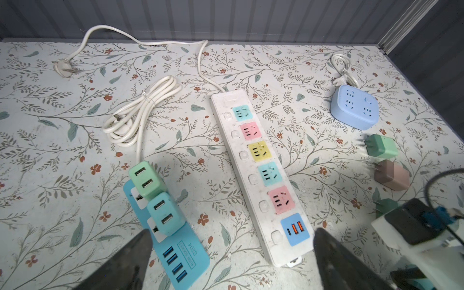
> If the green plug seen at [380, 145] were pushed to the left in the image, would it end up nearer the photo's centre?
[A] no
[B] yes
[B] yes
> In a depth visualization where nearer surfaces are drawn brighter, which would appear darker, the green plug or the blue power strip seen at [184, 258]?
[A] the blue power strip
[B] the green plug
[B] the green plug
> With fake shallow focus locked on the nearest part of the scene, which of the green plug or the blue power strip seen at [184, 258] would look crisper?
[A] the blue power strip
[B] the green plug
[A] the blue power strip
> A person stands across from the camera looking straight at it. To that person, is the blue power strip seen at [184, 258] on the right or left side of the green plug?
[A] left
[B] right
[B] right
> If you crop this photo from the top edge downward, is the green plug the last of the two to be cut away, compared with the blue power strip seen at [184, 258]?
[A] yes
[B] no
[B] no
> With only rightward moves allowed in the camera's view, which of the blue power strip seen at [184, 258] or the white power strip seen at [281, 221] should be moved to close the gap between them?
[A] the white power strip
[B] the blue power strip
[B] the blue power strip
